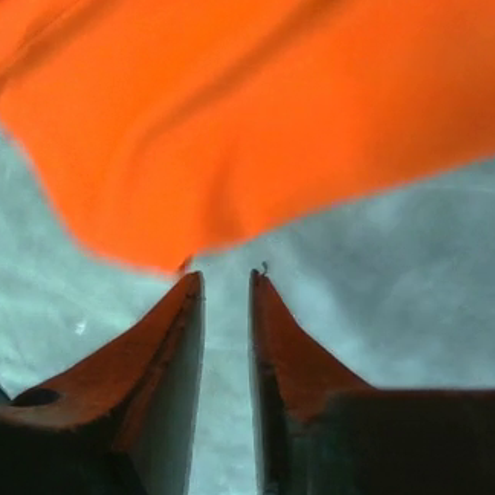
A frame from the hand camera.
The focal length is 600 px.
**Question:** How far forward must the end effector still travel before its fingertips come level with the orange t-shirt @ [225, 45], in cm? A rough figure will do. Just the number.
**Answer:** 5

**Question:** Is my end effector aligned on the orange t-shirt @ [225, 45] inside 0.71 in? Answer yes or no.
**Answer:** No.

